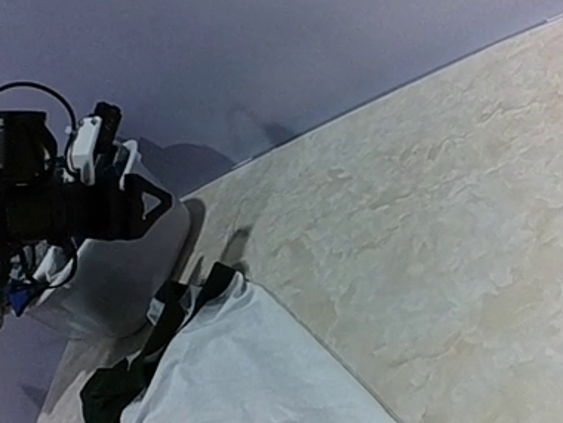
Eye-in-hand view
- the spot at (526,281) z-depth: 12.6 in
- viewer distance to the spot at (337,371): 15.5 in
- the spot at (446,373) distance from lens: 12.8 in
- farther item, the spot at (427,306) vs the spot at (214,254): the spot at (214,254)
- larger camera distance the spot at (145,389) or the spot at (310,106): the spot at (310,106)
